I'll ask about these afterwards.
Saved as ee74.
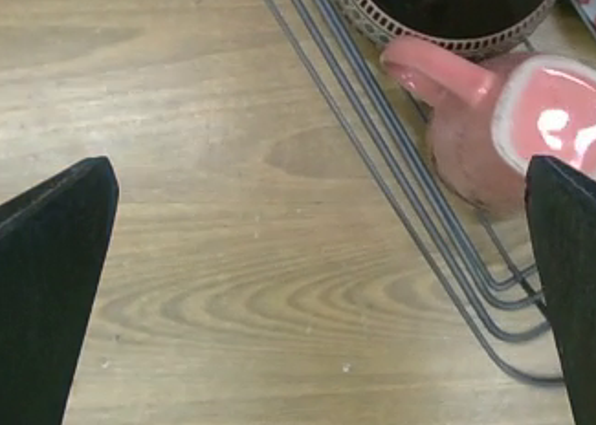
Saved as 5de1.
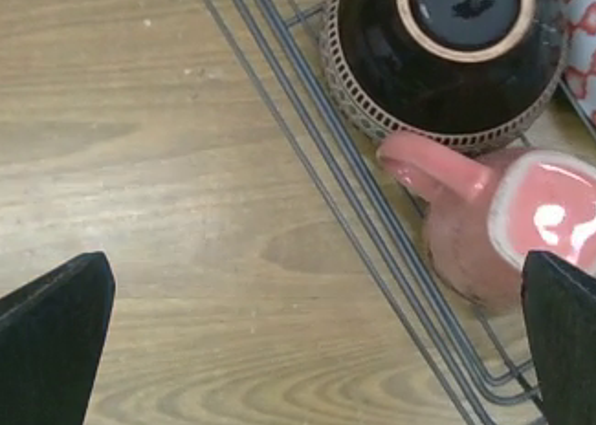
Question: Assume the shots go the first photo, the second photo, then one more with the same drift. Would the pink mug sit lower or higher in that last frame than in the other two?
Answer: lower

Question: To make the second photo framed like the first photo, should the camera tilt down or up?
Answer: down

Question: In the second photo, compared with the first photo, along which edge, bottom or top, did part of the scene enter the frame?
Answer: top

